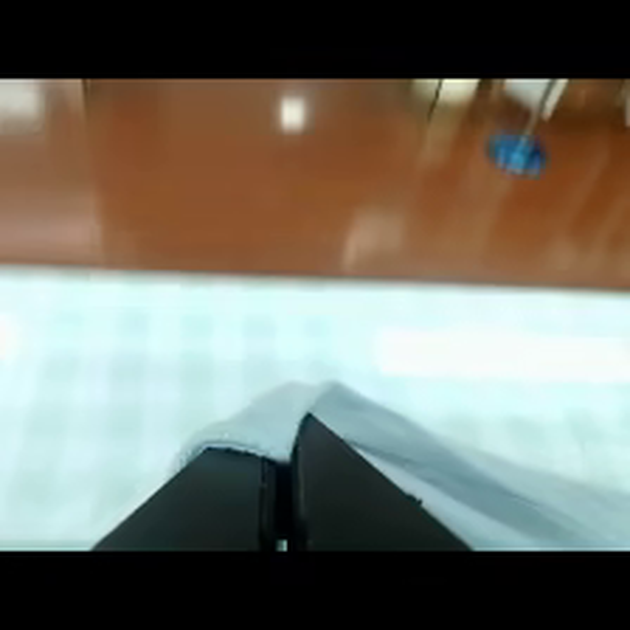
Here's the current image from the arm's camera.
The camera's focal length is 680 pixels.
Identify whichever of the spot at pixel (307, 203) and the spot at pixel (454, 423) lies farther from the camera. Answer in a sentence.
=> The spot at pixel (307, 203) is the more distant one.
From where this photo was taken, how far away is the spot at pixel (43, 310) (meters)? Tell me briefly.
=> Depth: 0.798 m.
Let me know the depth of the spot at pixel (150, 206). Report lengths in meters. Tell me briefly.
=> Roughly 0.942 m from the viewpoint.
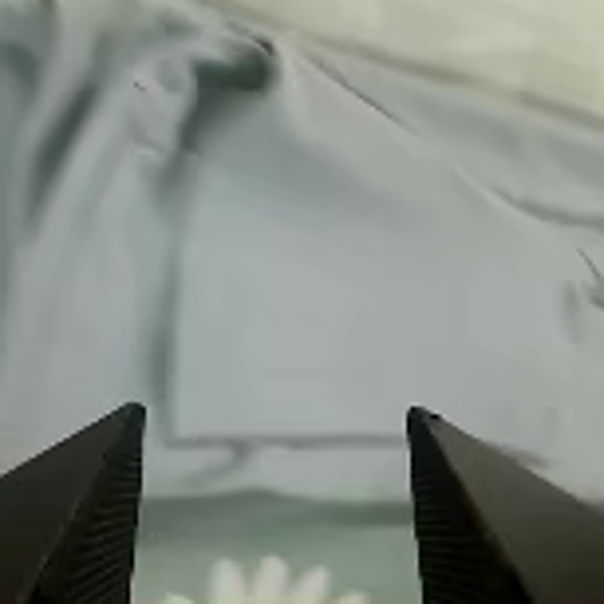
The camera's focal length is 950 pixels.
Identify whichever of the spot at pixel (594, 329) and the spot at pixel (282, 226) lies farther from the camera. Answer in a sentence.
=> The spot at pixel (594, 329) is the more distant one.
From where this photo was taken, how far away is the spot at pixel (226, 254) (meters)? Tell me briefly.
=> Depth: 0.347 m.
Let me know the depth of the spot at pixel (582, 365). Report lengths in meters. Tell me briefly.
=> Roughly 0.421 m from the viewpoint.
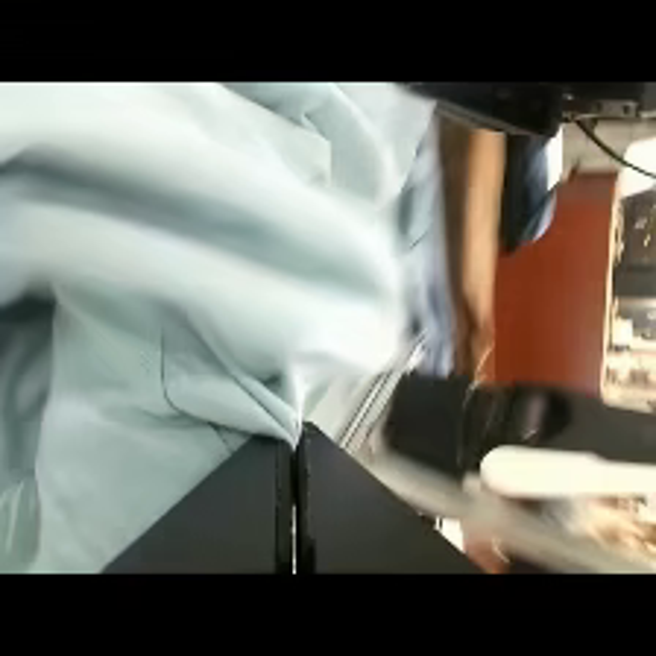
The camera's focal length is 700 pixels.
From where this photo was taken, how far away is the spot at pixel (455, 437) (meters)? Tell me briefly.
=> Depth: 0.599 m.
Let me know the depth of the spot at pixel (420, 203). Report lengths in meters. Tell me briefly.
=> Roughly 0.664 m from the viewpoint.
